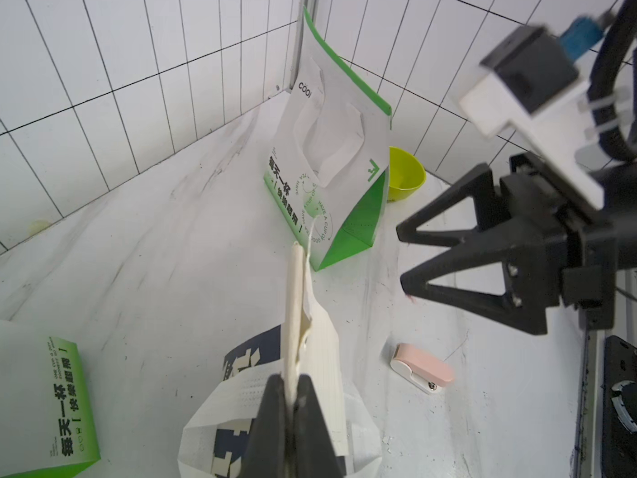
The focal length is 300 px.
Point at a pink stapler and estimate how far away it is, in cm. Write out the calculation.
Pixel: (416, 365)
Edges: (412, 383), (430, 354)
Span in the image = √((430 − 412)² + (383 − 354)²) = 34 px
Real span ≈ 4.2 cm
Distance = focal length × real span ÷ span in the image = 300 × 4.2 ÷ 34 = 37.1 cm
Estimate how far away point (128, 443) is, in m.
0.307
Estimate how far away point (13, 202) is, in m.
0.408
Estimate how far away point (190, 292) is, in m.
0.411
